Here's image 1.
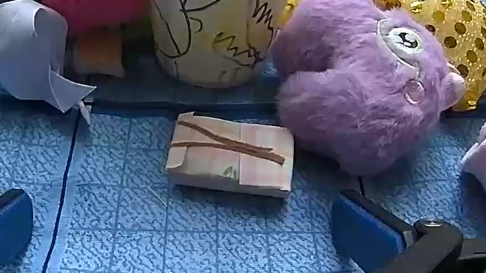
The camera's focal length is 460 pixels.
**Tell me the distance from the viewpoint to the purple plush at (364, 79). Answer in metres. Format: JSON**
{"estimate_m": 0.154}

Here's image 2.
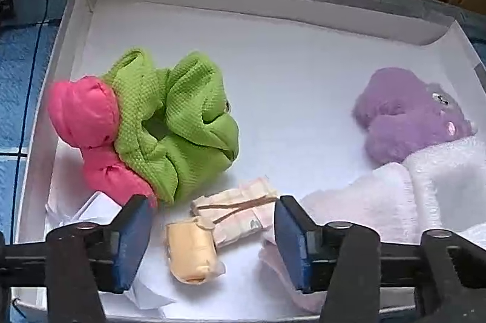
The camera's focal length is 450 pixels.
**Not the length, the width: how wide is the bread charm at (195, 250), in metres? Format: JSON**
{"estimate_m": 0.022}

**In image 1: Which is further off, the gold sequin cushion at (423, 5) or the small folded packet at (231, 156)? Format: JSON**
{"estimate": "gold sequin cushion"}

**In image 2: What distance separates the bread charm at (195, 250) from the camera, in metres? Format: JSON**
{"estimate_m": 0.195}

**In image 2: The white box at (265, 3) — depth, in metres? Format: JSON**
{"estimate_m": 0.327}

